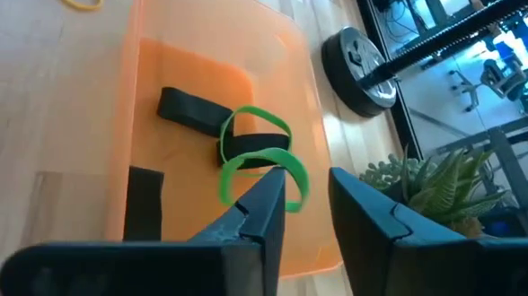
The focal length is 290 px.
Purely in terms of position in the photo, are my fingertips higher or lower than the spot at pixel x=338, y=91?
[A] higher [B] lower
B

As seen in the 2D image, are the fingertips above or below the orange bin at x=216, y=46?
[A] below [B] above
A

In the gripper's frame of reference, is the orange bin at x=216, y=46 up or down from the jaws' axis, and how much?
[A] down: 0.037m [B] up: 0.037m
B

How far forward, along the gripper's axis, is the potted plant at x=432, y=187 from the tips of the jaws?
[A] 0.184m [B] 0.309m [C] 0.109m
C

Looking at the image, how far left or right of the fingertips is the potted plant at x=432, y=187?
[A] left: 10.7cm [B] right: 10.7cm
B

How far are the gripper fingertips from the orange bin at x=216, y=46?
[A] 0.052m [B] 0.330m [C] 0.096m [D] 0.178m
D

